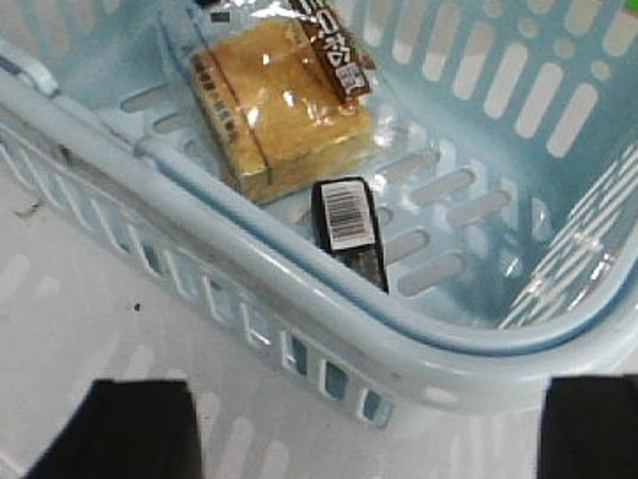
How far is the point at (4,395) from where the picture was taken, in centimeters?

The depth of the point at (4,395) is 39.5 centimetres.

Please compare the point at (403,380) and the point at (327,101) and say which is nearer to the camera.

From the camera's viewpoint, the closer of the point at (403,380) and the point at (327,101) is the point at (403,380).

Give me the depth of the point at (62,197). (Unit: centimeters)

In camera coordinates, the point at (62,197) has a depth of 39.1 centimetres.

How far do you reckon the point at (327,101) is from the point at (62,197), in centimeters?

A straight line from the point at (327,101) to the point at (62,197) would be 12.9 centimetres long.

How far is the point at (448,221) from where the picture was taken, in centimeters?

The camera is separated from the point at (448,221) by 44.1 centimetres.

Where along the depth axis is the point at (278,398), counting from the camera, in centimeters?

The distance from the camera to the point at (278,398) comes out to 40.2 centimetres.

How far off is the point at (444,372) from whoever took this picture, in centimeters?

The distance from the camera to the point at (444,372) is 21.5 centimetres.

